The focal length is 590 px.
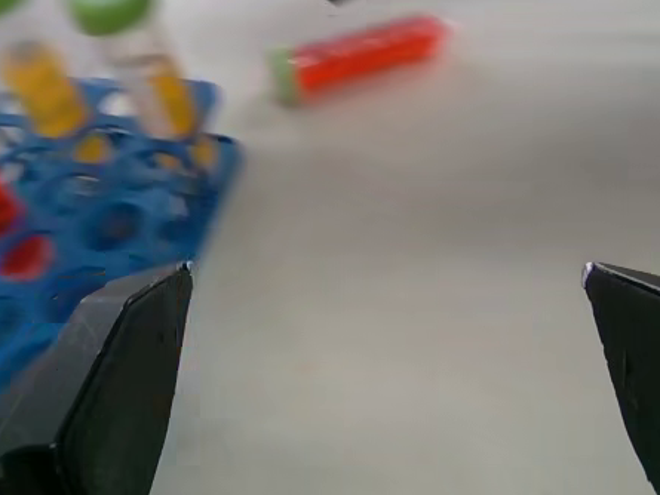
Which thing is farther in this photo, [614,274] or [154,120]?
[154,120]

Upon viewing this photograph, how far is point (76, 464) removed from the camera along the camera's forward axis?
0.060 meters

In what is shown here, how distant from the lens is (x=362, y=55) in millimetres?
343

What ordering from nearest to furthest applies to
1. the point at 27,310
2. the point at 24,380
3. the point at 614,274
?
the point at 24,380 < the point at 614,274 < the point at 27,310

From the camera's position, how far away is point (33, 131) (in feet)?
0.975

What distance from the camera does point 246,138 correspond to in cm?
34.2

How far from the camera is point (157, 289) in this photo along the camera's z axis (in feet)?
0.280

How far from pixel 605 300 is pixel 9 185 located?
27.3 centimetres

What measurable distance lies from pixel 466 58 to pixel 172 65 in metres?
0.181

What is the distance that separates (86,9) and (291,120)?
0.451 feet

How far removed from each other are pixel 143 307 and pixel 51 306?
0.174 meters

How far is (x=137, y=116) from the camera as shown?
277 millimetres

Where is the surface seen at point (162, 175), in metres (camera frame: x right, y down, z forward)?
(-0.080, -0.034, 0.282)

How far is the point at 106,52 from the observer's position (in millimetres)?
248

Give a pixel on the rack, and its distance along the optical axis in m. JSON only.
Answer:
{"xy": [92, 193], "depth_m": 0.266}

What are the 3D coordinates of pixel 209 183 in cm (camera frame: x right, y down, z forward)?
(-6.2, -3.3, 30.7)

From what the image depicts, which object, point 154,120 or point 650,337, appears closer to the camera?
point 650,337

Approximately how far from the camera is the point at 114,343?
7.0 cm
